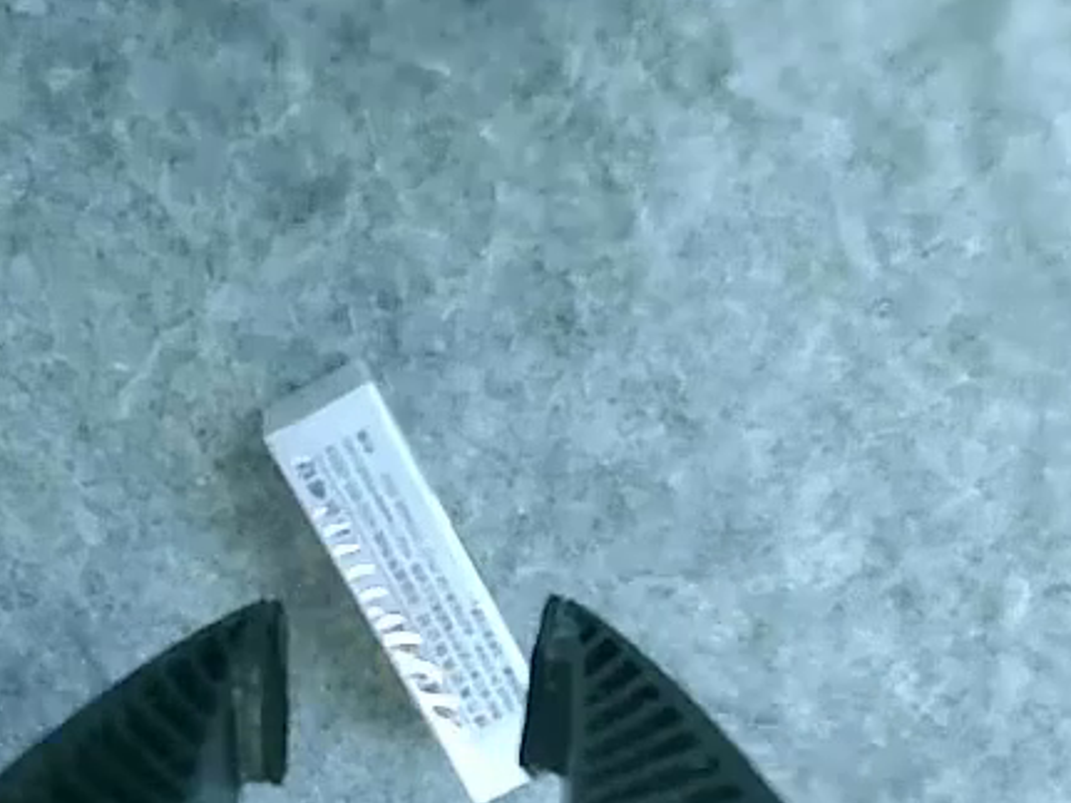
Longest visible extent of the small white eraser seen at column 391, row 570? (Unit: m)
0.061 m.
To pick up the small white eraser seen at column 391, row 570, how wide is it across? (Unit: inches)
0.6 in.
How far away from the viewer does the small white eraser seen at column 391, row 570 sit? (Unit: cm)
14.2 cm.
